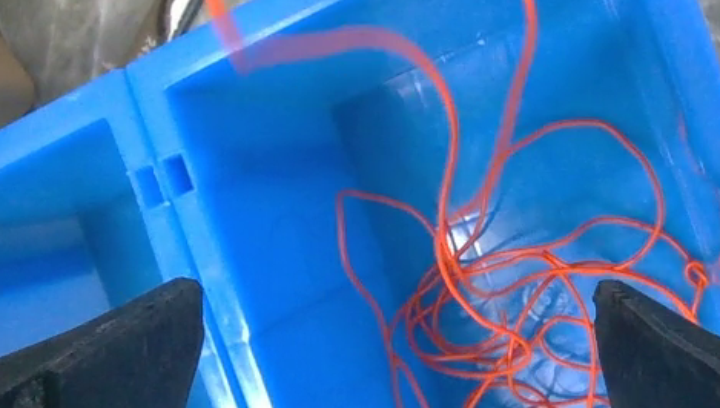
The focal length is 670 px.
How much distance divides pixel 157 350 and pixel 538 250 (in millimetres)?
179

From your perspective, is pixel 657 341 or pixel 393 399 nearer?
pixel 657 341

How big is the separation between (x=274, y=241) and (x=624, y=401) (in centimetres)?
12.9

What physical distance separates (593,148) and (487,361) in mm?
99

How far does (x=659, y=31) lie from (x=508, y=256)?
13.9 cm

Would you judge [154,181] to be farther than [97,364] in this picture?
Yes

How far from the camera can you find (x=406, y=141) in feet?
0.933

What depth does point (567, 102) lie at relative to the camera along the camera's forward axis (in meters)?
0.259

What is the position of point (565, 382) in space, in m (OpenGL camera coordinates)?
(0.085, -0.074, -0.268)

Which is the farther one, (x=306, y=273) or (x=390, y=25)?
(x=306, y=273)

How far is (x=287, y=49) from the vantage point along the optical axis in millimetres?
200

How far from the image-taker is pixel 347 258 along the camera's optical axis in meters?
0.261

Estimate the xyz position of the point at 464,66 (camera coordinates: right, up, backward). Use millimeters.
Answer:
(43, 56, -272)

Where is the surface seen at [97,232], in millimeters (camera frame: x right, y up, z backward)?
(-133, -15, -353)

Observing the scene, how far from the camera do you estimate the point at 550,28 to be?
0.847 ft

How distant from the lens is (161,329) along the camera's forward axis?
12.8 centimetres

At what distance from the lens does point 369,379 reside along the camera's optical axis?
0.807 ft

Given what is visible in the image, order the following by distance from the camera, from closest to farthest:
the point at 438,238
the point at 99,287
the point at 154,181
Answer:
the point at 154,181
the point at 438,238
the point at 99,287

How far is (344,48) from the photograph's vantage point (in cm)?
21.6

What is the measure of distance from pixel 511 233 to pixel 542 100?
56 millimetres

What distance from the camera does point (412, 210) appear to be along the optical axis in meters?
0.282

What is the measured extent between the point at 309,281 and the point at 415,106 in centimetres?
9.3

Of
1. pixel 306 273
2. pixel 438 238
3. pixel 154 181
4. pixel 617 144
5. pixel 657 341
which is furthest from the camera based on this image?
pixel 438 238
